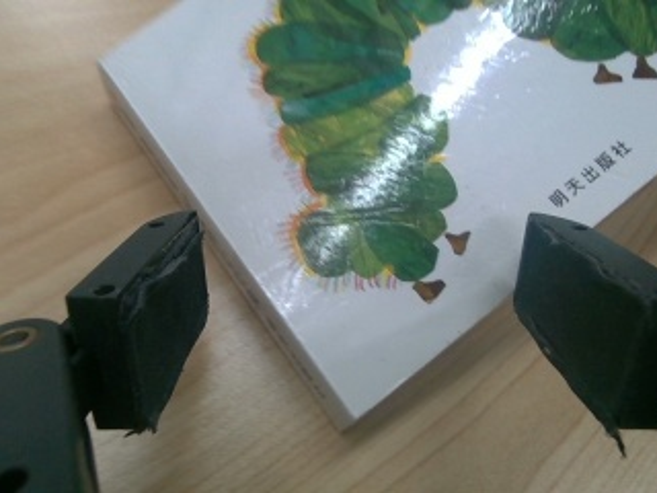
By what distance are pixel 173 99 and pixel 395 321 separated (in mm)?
89

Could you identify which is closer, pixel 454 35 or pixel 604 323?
pixel 604 323

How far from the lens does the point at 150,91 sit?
0.432 feet

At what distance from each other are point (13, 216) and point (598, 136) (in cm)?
16.5

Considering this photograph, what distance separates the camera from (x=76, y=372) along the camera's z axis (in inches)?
2.46

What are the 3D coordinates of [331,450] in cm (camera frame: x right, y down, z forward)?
(0.1, 4.9, 10.6)

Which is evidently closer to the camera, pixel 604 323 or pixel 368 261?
pixel 604 323

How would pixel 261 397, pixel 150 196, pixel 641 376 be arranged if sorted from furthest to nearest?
pixel 150 196 → pixel 261 397 → pixel 641 376

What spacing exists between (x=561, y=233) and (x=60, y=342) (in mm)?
90

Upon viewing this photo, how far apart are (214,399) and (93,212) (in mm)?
64

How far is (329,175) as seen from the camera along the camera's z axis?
121 mm

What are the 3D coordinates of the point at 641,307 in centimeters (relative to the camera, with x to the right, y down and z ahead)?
(4.8, 0.9, 6.8)

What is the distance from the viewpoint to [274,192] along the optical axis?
120mm

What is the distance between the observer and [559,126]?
127mm

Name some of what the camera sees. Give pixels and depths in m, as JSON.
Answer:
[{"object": "glossy book cover", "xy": [434, 101], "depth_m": 0.128}]

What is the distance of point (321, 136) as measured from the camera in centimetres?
12.5

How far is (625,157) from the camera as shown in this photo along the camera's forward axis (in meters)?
0.12

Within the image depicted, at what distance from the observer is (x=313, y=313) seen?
0.355ft
